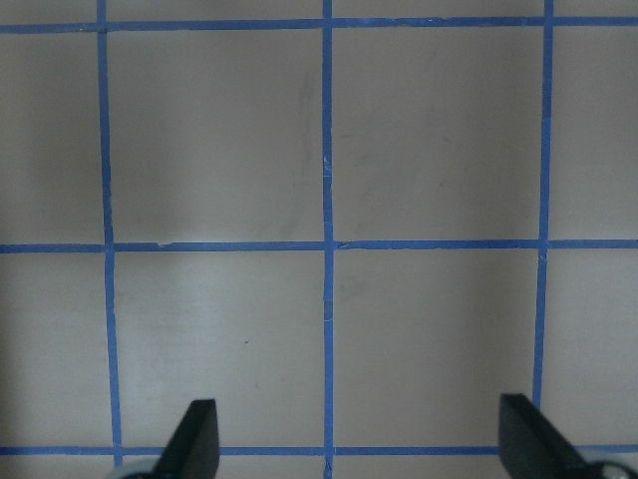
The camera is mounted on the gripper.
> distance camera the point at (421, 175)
0.504 meters
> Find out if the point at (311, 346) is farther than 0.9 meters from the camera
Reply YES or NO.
NO
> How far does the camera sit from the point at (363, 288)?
0.515 meters
